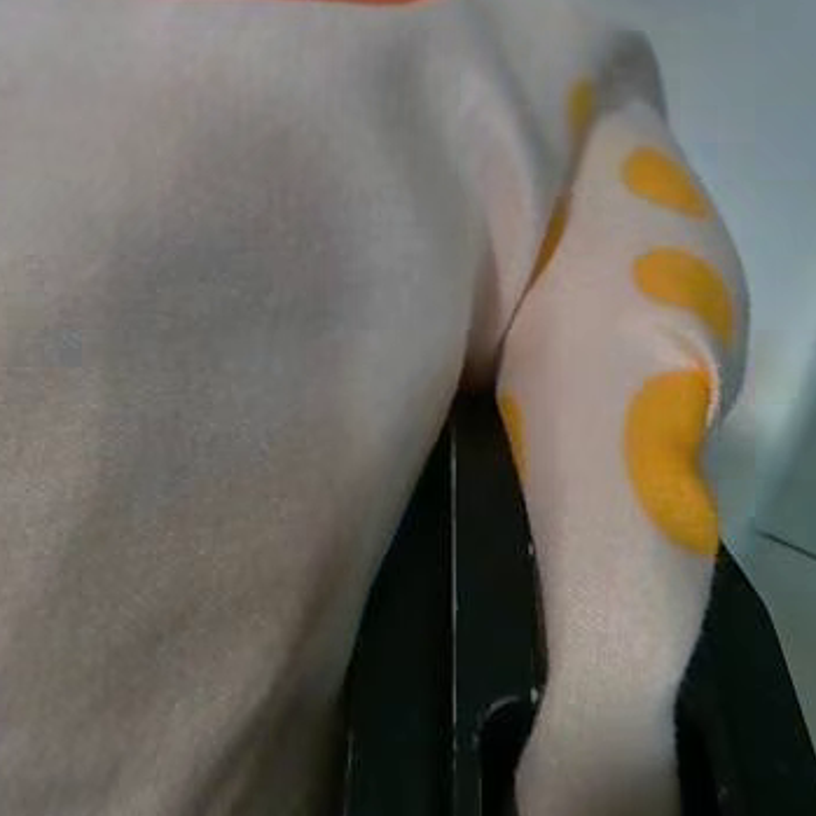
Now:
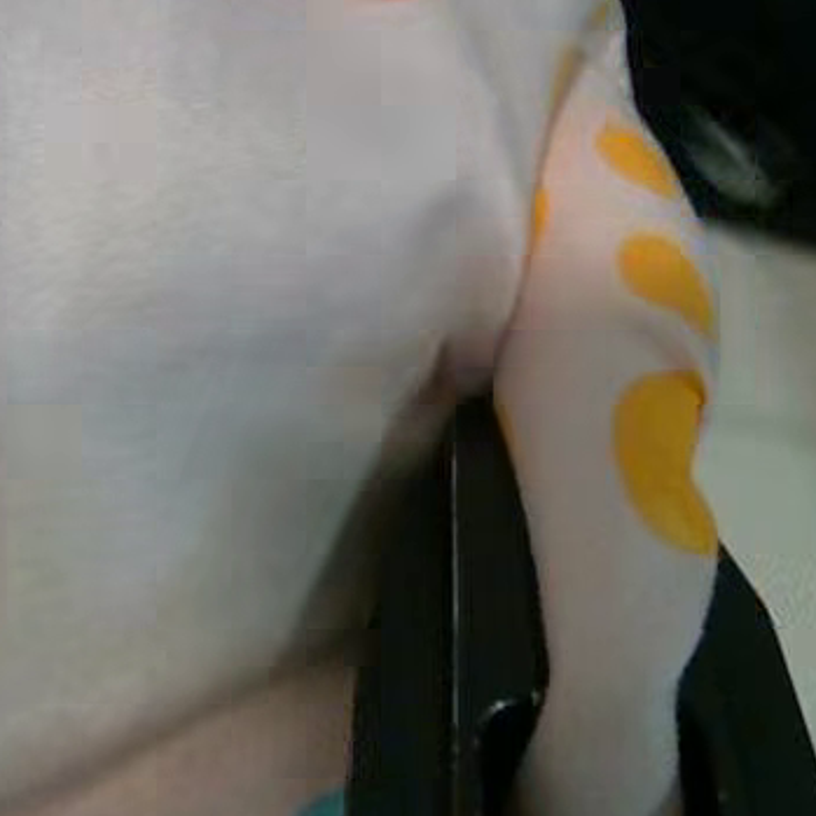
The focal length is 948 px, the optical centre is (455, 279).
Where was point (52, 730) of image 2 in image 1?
out of view
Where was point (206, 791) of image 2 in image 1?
out of view
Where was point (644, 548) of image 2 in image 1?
moved
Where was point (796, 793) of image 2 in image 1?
on the gripper
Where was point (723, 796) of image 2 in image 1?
on the gripper
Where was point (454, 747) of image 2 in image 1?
on the gripper
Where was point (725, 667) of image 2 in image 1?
on the gripper
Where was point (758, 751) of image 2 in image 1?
on the gripper
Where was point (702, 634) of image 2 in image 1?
on the gripper
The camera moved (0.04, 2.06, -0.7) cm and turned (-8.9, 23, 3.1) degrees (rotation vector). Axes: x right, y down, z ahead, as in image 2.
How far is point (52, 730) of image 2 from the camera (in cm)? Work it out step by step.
Same point in image 1: out of view, so can't triangulate
Estimated depth: about 7.2 cm
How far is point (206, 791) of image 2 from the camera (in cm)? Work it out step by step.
Same point in image 1: out of view, so can't triangulate
Estimated depth: about 7.9 cm
